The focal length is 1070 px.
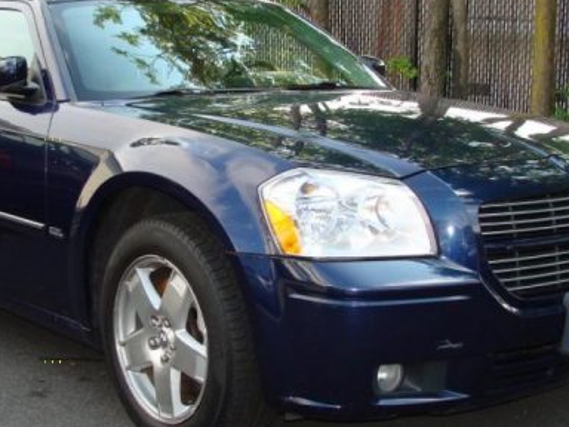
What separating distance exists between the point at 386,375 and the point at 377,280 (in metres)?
0.31

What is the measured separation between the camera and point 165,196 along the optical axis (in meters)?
3.82

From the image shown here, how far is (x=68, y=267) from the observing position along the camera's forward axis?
13.6 ft

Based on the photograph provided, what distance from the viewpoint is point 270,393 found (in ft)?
11.1

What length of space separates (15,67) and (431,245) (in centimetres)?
194

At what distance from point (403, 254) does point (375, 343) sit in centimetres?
29

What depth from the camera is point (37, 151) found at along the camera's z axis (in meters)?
4.26

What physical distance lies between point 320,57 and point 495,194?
196 centimetres

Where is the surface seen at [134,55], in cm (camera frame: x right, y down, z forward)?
(-64, -67, 451)

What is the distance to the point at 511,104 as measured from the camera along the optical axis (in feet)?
37.3

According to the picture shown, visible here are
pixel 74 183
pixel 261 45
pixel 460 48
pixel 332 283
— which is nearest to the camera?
pixel 332 283

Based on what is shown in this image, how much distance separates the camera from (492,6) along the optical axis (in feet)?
36.9

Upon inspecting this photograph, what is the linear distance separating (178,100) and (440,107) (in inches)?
42.6

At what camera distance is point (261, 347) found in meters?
3.35

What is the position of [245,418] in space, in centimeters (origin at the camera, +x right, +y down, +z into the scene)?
(-13, 67, 349)

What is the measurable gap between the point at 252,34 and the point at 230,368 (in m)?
2.06

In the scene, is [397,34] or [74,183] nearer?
[74,183]

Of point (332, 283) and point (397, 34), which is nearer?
point (332, 283)

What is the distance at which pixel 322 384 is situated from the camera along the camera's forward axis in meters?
3.30

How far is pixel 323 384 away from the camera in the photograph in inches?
130

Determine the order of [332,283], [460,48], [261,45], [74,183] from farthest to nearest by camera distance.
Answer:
[460,48]
[261,45]
[74,183]
[332,283]

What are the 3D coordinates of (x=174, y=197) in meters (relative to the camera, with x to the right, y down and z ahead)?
(-0.38, -0.05, 3.68)
